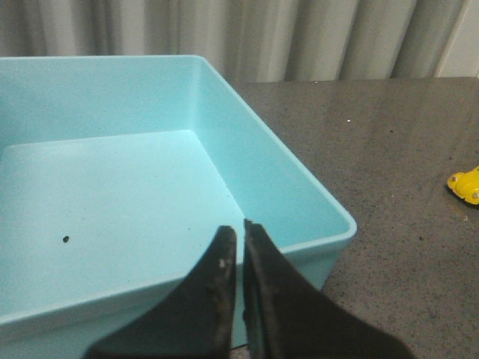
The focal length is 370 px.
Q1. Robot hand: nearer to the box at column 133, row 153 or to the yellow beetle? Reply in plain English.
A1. Between the box and the yellow beetle, the end effector is closest to the box.

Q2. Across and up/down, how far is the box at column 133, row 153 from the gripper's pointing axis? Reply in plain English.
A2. To center the box at column 133, row 153 on the tool axis, the gripper moves 118 mm to the left and 65 mm down.

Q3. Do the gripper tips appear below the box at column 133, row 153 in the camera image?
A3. Yes.

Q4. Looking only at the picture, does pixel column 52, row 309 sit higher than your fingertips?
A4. No.

